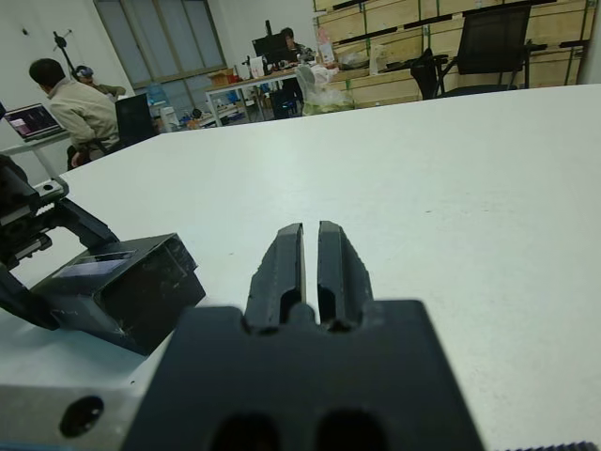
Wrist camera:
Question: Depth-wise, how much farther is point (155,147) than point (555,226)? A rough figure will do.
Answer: 539 mm

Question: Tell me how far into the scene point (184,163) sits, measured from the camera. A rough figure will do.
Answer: 504 mm

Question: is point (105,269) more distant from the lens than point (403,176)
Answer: No

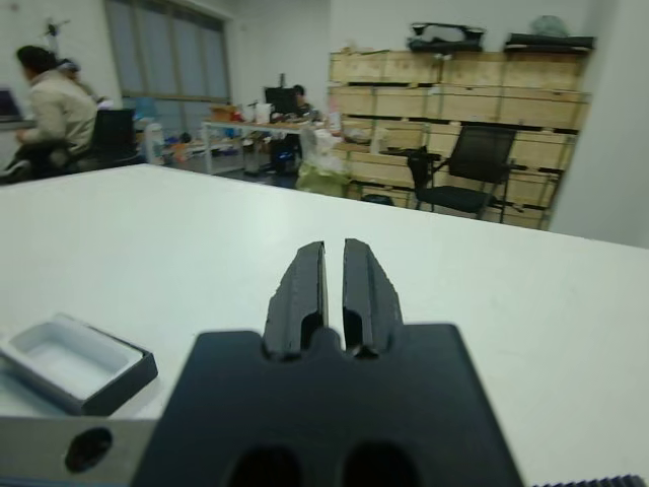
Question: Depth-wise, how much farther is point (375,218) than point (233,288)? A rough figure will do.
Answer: 243 mm

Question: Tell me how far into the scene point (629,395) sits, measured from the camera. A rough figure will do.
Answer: 222 mm

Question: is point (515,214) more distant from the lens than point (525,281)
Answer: Yes

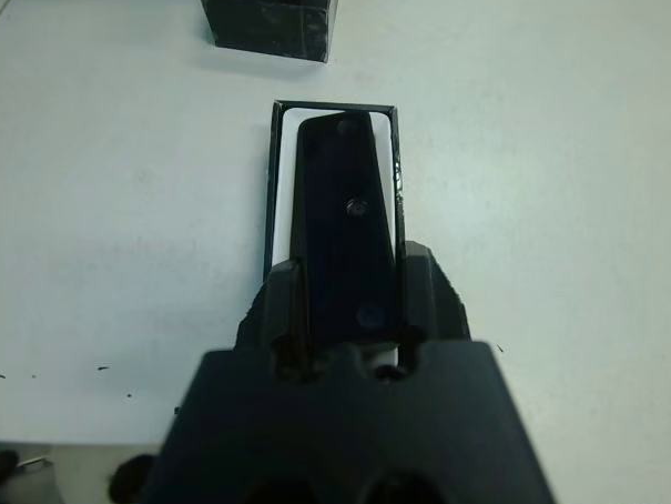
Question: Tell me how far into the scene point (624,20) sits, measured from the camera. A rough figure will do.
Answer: 182 mm

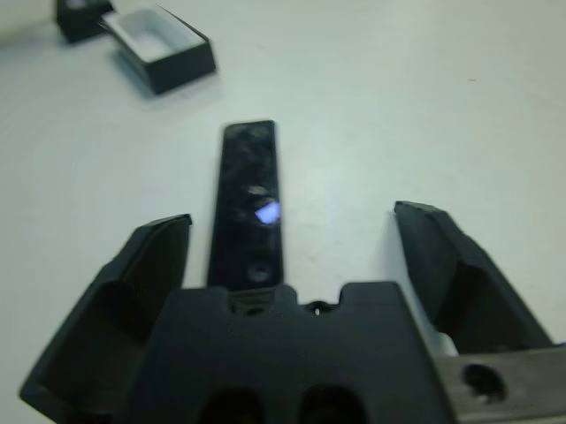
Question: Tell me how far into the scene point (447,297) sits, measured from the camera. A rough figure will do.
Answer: 77 mm

